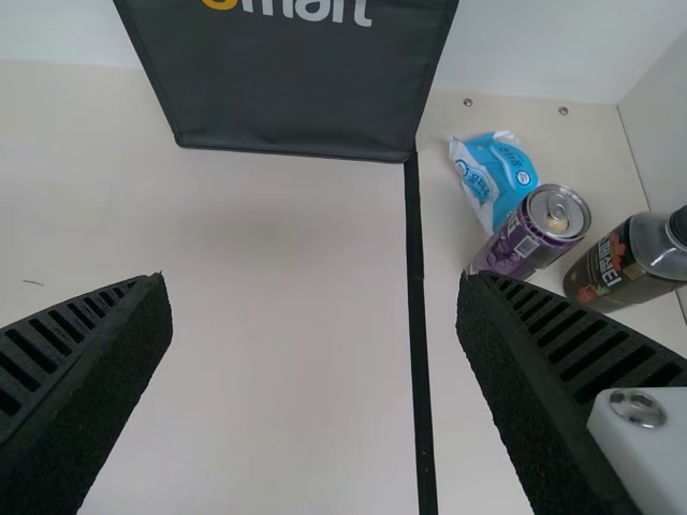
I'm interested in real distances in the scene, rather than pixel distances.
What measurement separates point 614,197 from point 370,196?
31.8cm

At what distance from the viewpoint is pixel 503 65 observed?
22.00 inches

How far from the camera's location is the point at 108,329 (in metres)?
0.085

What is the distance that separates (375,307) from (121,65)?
18.74 inches

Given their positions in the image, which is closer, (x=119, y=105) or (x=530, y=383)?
(x=530, y=383)

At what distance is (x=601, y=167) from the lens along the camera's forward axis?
55.8 cm

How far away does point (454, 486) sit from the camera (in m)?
0.388

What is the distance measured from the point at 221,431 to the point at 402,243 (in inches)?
10.77

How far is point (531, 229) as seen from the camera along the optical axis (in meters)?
0.340

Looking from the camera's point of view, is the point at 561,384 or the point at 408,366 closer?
the point at 561,384

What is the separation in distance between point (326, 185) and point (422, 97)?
0.149 metres

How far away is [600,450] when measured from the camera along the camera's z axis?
0.197 feet

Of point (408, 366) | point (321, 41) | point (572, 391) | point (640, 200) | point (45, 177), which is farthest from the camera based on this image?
point (640, 200)

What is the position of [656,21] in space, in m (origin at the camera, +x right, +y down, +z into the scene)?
(0.371, -0.279, 0.496)

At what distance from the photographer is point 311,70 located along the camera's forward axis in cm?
41.6

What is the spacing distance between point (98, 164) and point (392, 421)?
0.448 meters

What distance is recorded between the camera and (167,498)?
0.367 meters

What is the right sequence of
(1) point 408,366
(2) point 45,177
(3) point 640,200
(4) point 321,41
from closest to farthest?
(4) point 321,41 → (1) point 408,366 → (2) point 45,177 → (3) point 640,200

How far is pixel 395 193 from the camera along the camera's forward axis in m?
0.516

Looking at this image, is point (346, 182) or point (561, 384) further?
point (346, 182)

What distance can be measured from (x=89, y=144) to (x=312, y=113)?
28.4 cm

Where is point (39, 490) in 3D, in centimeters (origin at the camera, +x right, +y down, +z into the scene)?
(-4.6, 3.5, 6.2)

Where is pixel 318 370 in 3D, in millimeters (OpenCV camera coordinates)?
(-26, 114, 423)
